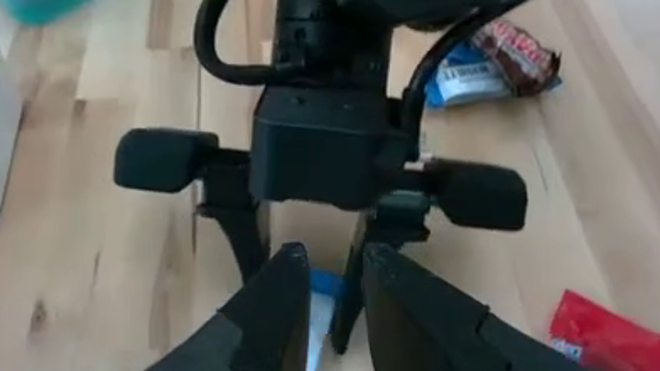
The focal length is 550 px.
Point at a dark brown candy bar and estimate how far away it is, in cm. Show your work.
Pixel: (527, 63)
Endpoints: (500, 68), (536, 40)
Span in the image = sqrt((536 - 500)^2 + (68 - 40)^2) = 46 px
True span: about 2.8 cm
Distance = focal length * true span / span in the image = 550 * 2.8 / 46 = 33.5 cm
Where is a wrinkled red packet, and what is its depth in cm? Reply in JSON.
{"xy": [625, 351], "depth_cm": 26.4}
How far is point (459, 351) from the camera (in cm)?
6.4
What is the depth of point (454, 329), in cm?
6.9
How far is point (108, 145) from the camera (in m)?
0.355
